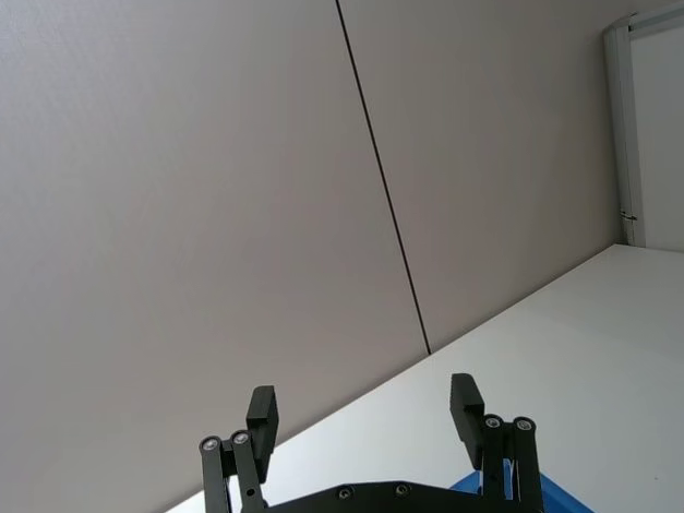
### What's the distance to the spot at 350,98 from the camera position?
That's 20.0 inches.

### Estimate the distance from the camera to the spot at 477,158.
Maybe 23.9 inches.

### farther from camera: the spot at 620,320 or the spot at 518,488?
The spot at 620,320, it's more distant.

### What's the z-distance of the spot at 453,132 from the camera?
Roughly 22.9 inches from the viewpoint.

